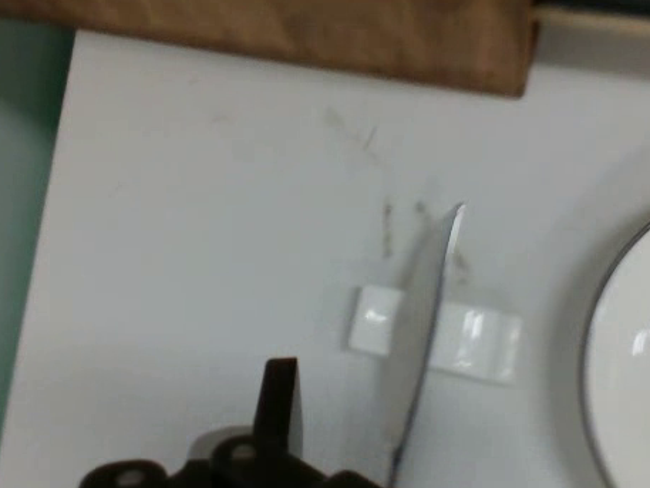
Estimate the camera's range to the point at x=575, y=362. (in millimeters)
Depth: 376mm.
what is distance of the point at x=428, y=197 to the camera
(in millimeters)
407mm or so.
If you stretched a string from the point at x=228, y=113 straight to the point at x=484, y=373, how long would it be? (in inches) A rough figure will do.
About 7in.
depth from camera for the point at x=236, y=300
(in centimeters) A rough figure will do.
I'd estimate 41cm.
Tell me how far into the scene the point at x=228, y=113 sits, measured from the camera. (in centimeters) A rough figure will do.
44cm from the camera.
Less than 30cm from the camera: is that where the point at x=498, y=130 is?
no
